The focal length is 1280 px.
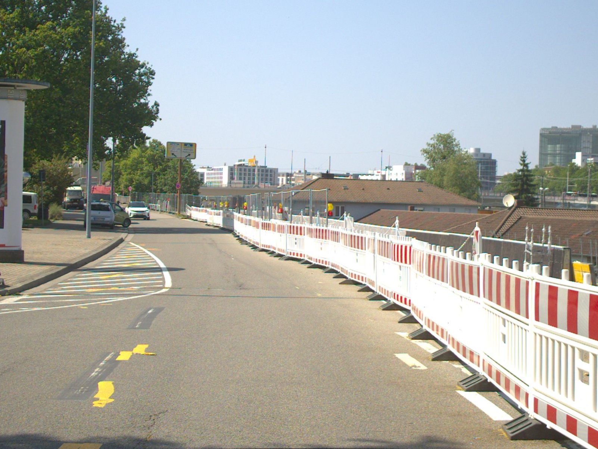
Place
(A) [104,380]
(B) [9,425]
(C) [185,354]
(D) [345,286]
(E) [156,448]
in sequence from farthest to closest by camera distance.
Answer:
(D) [345,286], (C) [185,354], (A) [104,380], (B) [9,425], (E) [156,448]

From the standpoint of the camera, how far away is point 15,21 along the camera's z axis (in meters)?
66.9

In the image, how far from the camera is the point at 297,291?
2318cm

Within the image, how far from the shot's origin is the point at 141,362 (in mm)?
12329

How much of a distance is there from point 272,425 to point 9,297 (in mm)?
13337

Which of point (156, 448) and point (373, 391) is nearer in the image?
point (156, 448)

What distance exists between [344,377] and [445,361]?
1587mm

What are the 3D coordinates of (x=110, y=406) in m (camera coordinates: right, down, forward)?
(-1.43, 1.37, 9.72)

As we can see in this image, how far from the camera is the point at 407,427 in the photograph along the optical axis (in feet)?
29.2

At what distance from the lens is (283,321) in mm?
17115

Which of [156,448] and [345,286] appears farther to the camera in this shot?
[345,286]

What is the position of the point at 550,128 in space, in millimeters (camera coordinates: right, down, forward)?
(1491, -562, 7592)

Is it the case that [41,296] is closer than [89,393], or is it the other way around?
[89,393]

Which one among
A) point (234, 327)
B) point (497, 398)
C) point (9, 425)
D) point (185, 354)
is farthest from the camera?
point (234, 327)

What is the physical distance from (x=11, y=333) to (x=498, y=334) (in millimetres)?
7257

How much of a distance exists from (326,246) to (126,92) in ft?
133

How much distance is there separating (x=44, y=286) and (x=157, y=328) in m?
9.17

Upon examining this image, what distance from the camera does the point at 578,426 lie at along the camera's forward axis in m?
7.70

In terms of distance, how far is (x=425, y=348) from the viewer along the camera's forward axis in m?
13.9

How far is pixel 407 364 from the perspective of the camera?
12355 mm

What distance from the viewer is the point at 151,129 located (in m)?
70.7

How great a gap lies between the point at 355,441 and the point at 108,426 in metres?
1.78

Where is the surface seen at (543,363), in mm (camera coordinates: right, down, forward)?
(1569, 880, 8199)
